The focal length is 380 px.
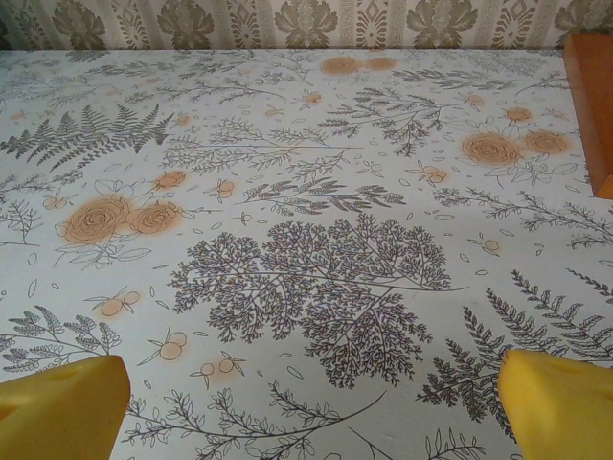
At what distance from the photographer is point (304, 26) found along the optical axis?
0.408m

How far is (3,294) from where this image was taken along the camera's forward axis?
21.6 cm

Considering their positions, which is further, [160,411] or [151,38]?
[151,38]

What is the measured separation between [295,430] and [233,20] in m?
0.419

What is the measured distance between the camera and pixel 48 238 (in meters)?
0.244

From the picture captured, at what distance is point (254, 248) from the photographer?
225mm

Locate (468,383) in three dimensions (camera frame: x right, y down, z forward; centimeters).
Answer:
(7.0, 6.8, 16.4)

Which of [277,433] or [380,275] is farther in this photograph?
[380,275]

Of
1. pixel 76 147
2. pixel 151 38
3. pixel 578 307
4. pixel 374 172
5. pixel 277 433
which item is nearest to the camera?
pixel 277 433

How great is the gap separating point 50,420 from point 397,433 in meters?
0.130

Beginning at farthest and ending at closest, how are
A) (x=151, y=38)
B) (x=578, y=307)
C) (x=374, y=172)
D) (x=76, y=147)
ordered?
1. (x=151, y=38)
2. (x=76, y=147)
3. (x=374, y=172)
4. (x=578, y=307)

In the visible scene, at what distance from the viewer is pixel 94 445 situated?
8.0cm

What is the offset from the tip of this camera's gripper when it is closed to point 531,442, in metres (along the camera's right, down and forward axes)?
(0.048, 0.012, -0.011)

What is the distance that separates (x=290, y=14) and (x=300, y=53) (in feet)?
0.139

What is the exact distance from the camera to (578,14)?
14.03 inches

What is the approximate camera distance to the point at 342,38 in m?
0.411

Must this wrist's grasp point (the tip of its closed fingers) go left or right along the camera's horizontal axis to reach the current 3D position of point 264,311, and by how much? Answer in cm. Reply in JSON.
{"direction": "left", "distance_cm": 2.4}

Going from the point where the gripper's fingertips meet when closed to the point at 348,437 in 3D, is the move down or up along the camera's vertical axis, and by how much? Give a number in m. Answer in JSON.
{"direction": "down", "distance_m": 0.050}

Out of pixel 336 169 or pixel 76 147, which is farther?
pixel 76 147

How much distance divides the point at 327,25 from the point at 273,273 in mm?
314

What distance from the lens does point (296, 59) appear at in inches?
15.49

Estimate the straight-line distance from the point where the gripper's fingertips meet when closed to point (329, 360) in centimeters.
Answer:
8.7

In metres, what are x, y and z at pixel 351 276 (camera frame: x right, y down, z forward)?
(0.024, 0.026, 0.207)

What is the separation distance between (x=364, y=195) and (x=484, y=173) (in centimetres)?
8.5

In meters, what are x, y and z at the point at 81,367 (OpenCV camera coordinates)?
(-0.051, 0.031, 0.082)

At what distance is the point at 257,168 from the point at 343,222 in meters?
0.084

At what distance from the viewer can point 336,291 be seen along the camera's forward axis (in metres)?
0.201
